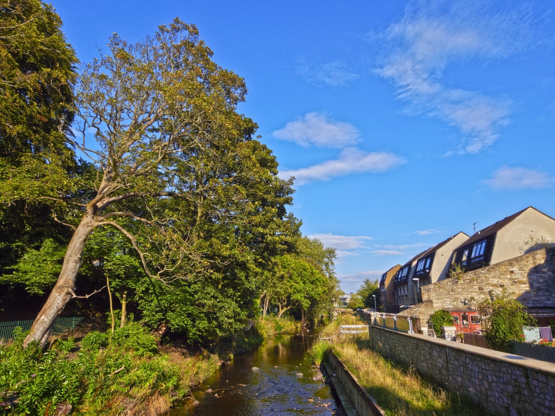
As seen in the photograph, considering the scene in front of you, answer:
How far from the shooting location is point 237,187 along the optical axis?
54.6ft

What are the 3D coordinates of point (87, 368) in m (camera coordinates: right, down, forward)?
(-5.21, 4.40, 8.72)

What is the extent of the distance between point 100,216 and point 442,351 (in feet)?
43.4

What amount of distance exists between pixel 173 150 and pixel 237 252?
20.2ft

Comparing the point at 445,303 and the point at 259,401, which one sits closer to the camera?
the point at 259,401

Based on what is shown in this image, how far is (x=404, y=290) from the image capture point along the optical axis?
1858 inches

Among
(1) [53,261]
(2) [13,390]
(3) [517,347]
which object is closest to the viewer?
(2) [13,390]

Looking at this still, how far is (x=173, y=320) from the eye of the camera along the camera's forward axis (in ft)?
50.6

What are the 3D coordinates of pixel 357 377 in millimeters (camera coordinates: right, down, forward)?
(2980, 6345, 11867)

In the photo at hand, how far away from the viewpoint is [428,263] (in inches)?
1576

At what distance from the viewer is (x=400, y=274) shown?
51.6m

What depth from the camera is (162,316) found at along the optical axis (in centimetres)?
1546

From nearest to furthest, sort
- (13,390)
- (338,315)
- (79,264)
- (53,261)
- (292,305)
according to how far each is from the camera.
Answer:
1. (13,390)
2. (79,264)
3. (53,261)
4. (292,305)
5. (338,315)

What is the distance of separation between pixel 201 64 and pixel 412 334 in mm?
15660

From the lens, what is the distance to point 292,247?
77.9ft

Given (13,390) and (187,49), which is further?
(187,49)

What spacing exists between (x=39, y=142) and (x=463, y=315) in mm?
27173

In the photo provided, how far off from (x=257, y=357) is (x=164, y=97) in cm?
1915

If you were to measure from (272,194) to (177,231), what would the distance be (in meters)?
10.4

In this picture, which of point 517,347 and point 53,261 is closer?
point 517,347

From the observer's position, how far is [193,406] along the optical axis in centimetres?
1237

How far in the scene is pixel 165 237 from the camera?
13086mm

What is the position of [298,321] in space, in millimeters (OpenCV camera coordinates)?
(3445, 18297, 51125)
